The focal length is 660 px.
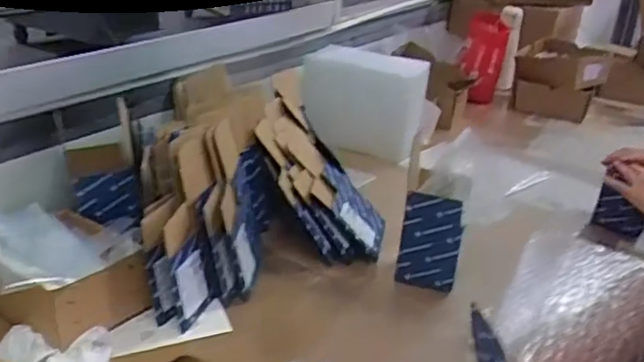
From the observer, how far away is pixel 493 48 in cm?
196.7

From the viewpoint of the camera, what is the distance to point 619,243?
4.336 feet

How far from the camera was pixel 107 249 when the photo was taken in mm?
897

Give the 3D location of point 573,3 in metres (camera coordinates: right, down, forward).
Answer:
(0.825, -0.581, 2.152)

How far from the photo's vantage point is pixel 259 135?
1120 mm

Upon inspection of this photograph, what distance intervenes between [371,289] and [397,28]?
1.165m

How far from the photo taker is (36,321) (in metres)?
0.822

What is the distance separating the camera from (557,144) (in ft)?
5.818

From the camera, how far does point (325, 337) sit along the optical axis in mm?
915

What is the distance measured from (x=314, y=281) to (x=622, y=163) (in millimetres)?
677

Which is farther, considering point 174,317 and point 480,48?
point 480,48

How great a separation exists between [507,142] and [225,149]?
3.788 feet

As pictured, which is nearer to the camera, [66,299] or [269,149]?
[66,299]

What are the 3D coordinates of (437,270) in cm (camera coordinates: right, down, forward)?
(17.6, 13.7, 100.2)

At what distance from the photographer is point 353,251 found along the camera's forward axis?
106.5 cm

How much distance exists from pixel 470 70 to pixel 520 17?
24.7cm

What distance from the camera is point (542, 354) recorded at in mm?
556

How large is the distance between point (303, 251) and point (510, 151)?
3.171 ft

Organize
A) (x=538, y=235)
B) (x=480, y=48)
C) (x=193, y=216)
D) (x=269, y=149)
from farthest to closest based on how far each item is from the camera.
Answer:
1. (x=480, y=48)
2. (x=269, y=149)
3. (x=193, y=216)
4. (x=538, y=235)

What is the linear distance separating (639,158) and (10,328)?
1.116 metres

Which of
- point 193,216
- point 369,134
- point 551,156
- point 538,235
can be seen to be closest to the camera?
point 538,235

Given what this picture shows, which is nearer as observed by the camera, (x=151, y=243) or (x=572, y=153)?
(x=151, y=243)

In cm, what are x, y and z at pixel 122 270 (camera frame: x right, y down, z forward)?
(-26.5, 11.9, 87.2)
